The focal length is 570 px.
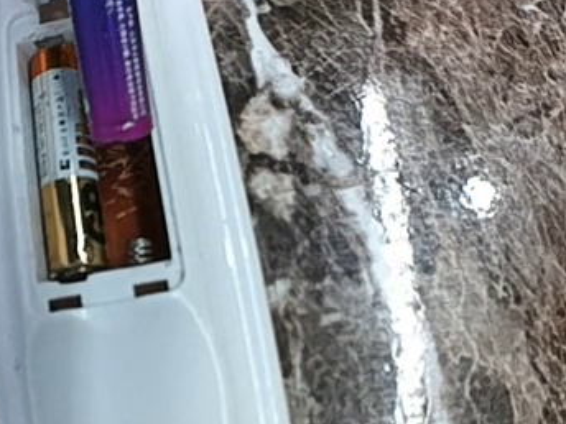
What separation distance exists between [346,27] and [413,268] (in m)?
0.055

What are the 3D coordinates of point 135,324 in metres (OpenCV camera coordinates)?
(-0.022, 0.017, 0.080)

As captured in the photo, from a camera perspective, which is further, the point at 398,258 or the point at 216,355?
the point at 398,258

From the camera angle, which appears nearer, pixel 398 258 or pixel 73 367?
pixel 73 367

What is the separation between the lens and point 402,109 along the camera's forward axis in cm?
11.9

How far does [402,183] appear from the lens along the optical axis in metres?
0.114

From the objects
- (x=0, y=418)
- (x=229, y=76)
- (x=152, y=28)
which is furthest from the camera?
(x=229, y=76)

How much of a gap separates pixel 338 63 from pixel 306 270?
46 mm

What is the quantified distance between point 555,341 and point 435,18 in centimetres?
7.7

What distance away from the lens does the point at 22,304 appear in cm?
7.9

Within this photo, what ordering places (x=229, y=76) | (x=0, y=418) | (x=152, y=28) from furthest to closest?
(x=229, y=76) → (x=152, y=28) → (x=0, y=418)

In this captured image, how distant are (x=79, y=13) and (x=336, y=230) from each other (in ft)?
0.202

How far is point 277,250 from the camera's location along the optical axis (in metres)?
0.107

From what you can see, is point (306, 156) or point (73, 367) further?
point (306, 156)

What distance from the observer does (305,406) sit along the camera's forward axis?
10.0 cm

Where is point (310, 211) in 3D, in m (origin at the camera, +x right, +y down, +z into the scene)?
(0.005, 0.000, 0.110)

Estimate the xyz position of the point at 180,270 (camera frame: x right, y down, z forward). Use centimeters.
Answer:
(-1.6, 0.9, 8.4)

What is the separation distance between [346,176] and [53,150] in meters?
0.056

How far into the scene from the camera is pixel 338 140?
0.378 ft

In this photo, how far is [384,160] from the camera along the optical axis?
0.115m

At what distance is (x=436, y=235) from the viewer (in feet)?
0.368

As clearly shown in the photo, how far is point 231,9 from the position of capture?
0.399 feet

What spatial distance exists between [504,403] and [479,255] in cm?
3.0
